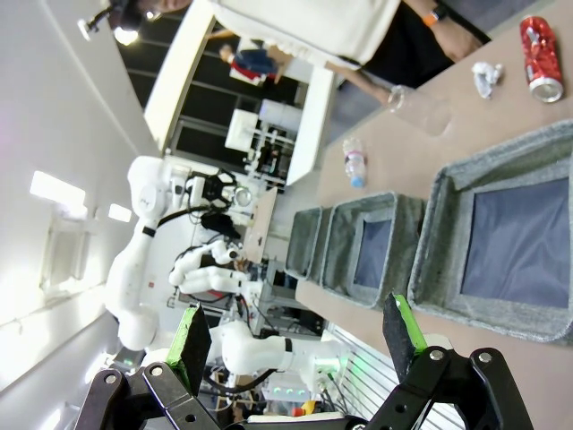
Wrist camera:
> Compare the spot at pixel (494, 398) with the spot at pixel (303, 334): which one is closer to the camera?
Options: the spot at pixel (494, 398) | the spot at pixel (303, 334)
the spot at pixel (494, 398)
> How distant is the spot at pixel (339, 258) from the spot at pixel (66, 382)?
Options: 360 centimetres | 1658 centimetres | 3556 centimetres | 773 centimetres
360 centimetres
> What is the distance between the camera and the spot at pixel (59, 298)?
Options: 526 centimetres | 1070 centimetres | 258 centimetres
258 centimetres
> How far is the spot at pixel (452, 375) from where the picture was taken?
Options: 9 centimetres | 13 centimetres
9 centimetres
